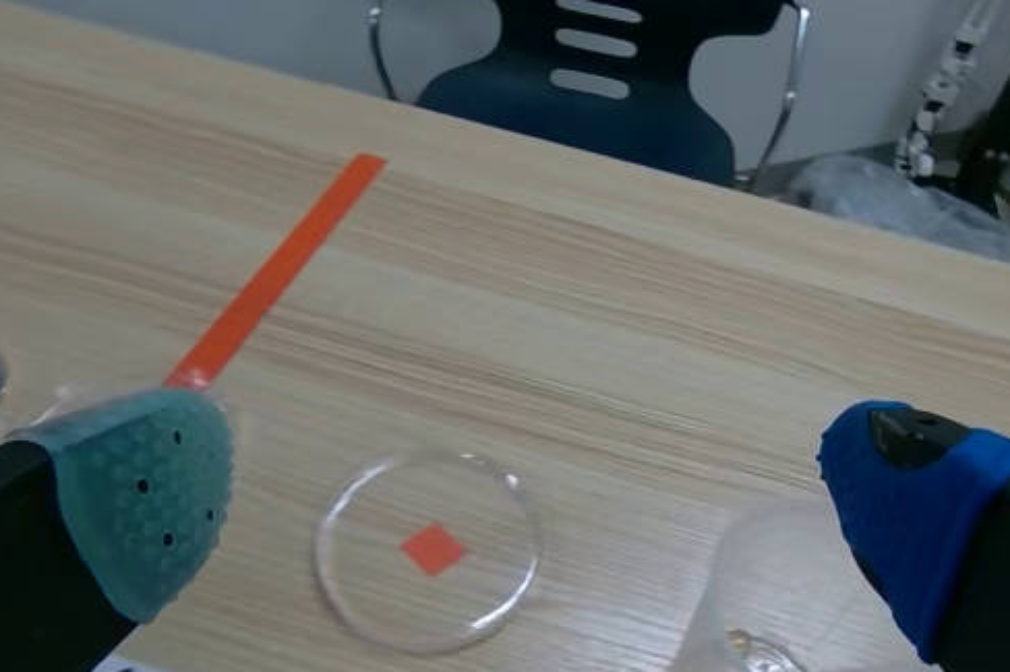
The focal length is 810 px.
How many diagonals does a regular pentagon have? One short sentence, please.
A regular pentagon has five diagonals.
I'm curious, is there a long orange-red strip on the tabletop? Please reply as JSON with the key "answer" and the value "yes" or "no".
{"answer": "yes"}
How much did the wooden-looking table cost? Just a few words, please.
Can't tell from the photo
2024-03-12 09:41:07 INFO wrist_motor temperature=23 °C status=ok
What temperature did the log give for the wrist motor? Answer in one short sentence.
The log gave a wrist motor temperature of 23 °C.
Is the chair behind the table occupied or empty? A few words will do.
Empty
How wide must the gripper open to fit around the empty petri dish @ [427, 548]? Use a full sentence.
To fit around the empty petri dish @ [427, 548], the fingers should spread 9.2 cm.
